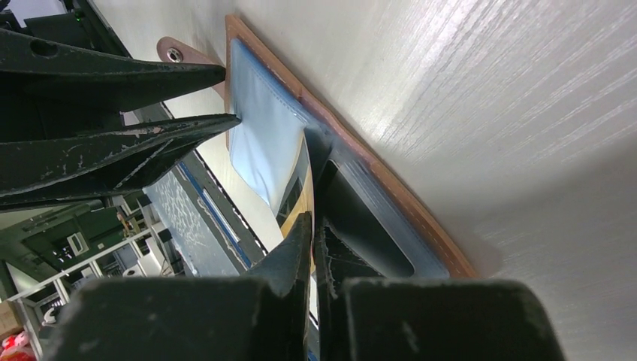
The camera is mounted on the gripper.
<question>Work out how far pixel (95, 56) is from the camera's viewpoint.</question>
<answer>about 150 mm</answer>
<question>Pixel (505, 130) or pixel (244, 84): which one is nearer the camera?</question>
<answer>pixel (505, 130)</answer>
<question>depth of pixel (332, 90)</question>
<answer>about 125 mm</answer>
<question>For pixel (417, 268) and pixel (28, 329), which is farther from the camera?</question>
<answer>pixel (28, 329)</answer>
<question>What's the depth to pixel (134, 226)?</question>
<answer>about 4144 mm</answer>
